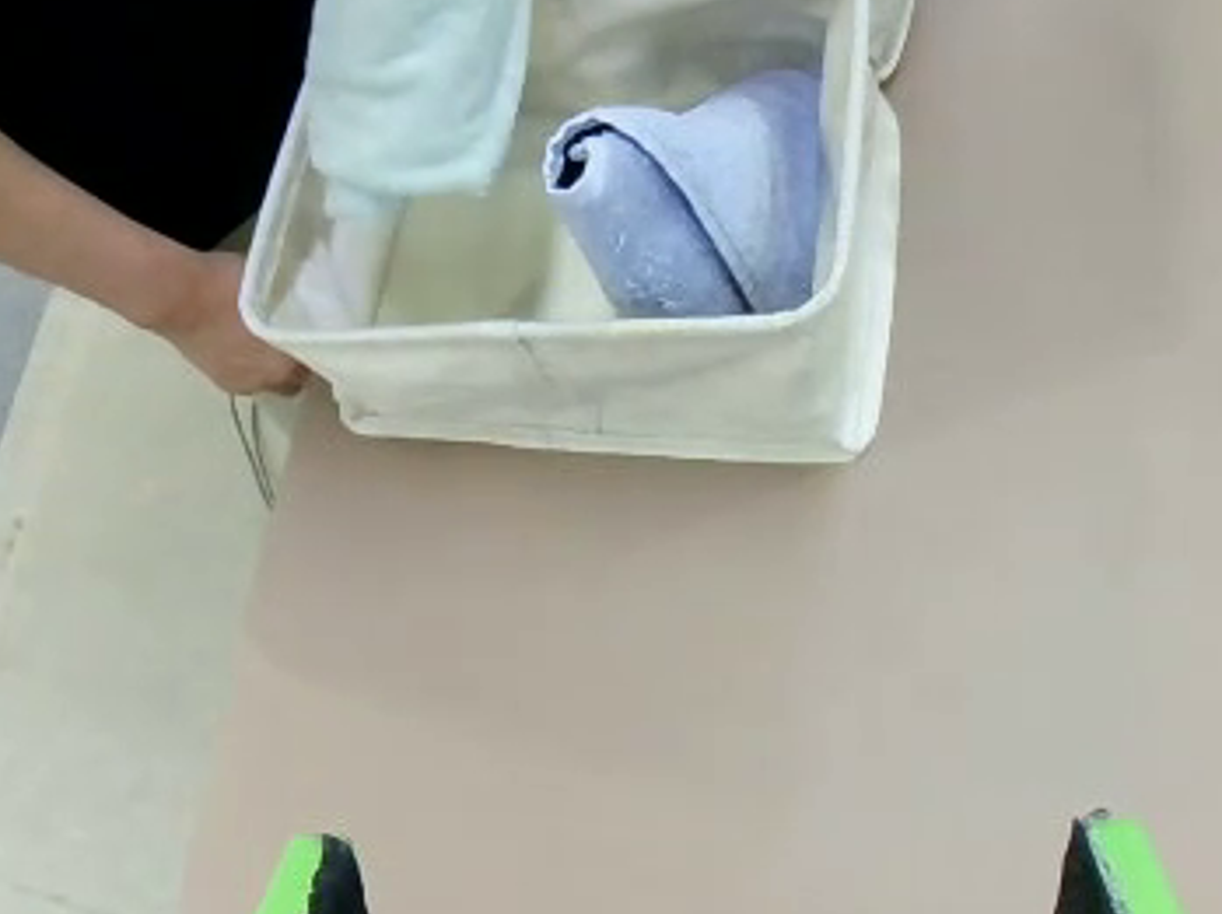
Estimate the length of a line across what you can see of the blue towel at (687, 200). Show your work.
Real span ~ 8.4 cm
Opposite edges: (683, 115), (694, 314)
Span in pixels = sqrt((694 - 683)**2 + (314 - 115)**2) = 199 px
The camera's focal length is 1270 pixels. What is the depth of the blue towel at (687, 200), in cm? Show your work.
Distance from the camera = focal length * real span / span in pixels = 1270 * 8.4 / 199 = 53.6 cm
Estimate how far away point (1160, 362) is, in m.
0.599
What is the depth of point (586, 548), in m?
0.617
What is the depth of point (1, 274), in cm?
192.8
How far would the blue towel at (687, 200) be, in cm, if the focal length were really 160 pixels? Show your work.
Distance from the camera = focal length * real span / span in pixels = 160 * 8.4 / 199 = 6.8 cm
